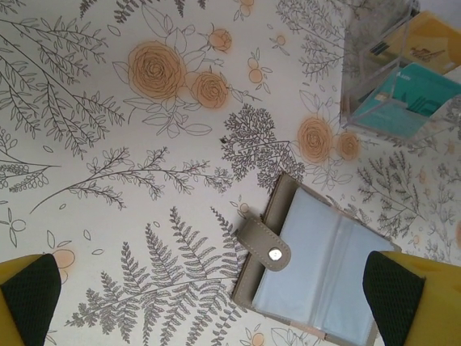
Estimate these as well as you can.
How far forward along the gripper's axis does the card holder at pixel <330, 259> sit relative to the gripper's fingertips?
12.6 centimetres

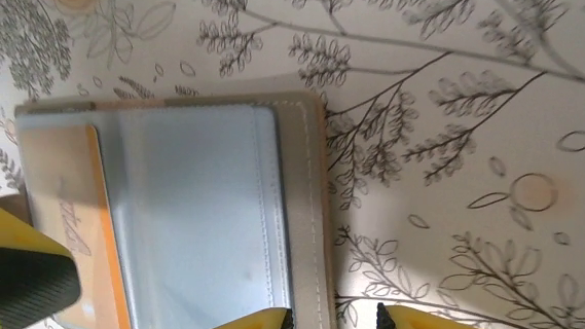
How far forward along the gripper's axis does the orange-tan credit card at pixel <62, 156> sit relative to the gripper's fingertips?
7.6 centimetres

